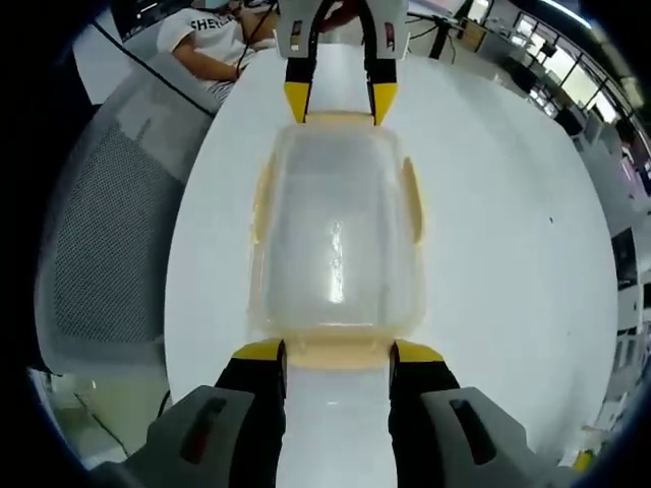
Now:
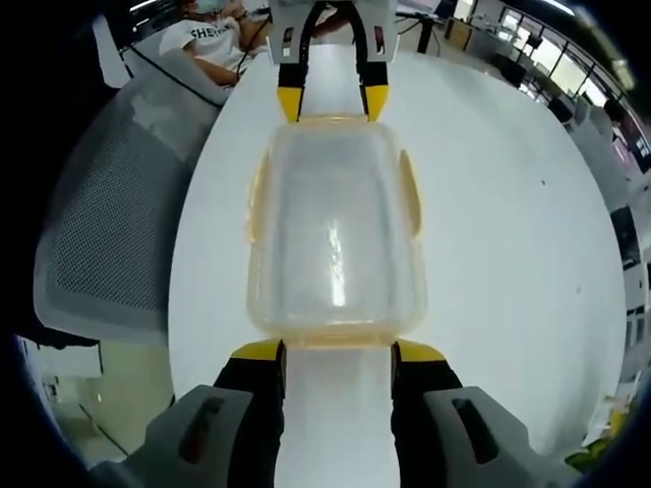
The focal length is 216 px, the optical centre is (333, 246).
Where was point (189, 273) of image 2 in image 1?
[183, 303]
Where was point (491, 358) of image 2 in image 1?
hidden
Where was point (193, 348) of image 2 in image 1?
[191, 373]
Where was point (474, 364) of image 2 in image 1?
hidden
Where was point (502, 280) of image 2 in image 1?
[492, 324]
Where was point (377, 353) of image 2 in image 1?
[360, 392]
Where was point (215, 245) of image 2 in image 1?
[206, 278]
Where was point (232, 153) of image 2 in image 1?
[223, 171]
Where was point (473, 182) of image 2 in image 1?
[478, 218]
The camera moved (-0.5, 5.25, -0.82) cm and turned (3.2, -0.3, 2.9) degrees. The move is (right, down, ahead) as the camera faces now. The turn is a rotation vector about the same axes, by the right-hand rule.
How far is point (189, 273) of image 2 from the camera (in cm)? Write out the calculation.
Same point in image 1: (183, 303)
Lens distortion: too large to triangulate
Depth ≈ 19.6 cm
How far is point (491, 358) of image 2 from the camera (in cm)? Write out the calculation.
Same point in image 1: hidden, so can't triangulate
Depth ≈ 16.1 cm
